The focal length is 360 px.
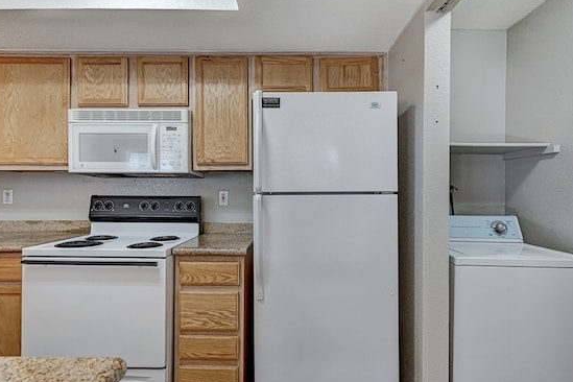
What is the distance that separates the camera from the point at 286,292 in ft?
5.90

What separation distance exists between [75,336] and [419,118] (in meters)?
2.07

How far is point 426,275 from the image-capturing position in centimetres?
169

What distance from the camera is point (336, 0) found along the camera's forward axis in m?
1.73

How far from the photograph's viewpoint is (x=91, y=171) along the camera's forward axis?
7.51ft

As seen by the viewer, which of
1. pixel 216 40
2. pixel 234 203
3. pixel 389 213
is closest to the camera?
pixel 389 213

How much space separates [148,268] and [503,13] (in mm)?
2534

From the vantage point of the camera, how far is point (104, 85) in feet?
7.88

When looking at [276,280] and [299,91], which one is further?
[299,91]

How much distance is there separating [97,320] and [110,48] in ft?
5.51

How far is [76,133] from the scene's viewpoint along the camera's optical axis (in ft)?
7.52

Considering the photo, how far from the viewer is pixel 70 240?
2.20 m

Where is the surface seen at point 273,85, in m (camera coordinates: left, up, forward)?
(0.08, 0.70, 2.39)

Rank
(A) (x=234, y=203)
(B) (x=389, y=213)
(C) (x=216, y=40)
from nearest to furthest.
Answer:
1. (B) (x=389, y=213)
2. (C) (x=216, y=40)
3. (A) (x=234, y=203)

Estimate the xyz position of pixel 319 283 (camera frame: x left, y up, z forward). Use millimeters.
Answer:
(-166, -459, 1790)

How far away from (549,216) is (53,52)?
10.7 ft

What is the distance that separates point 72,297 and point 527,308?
7.22 ft

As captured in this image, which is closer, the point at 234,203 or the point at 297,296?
the point at 297,296

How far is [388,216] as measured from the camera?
1783mm

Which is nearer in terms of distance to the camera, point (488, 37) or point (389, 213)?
point (389, 213)

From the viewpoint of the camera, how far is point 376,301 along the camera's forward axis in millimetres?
1786

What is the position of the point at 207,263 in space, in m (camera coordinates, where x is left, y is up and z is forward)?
(0.43, -0.40, 1.97)

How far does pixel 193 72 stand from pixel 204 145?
1.63 ft
